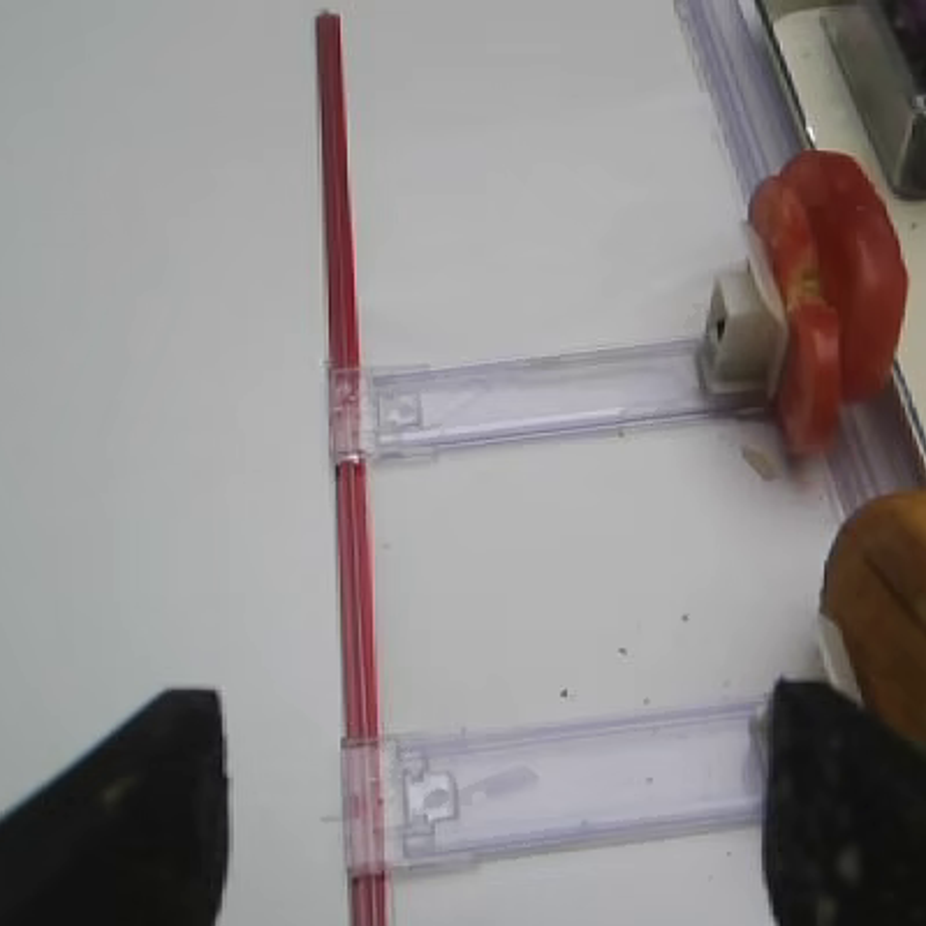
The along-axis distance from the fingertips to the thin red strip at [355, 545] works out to 24.1 cm.
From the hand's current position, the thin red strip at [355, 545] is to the left.
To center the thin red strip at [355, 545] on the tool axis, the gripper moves 4.3 cm left and 8.0 cm down.
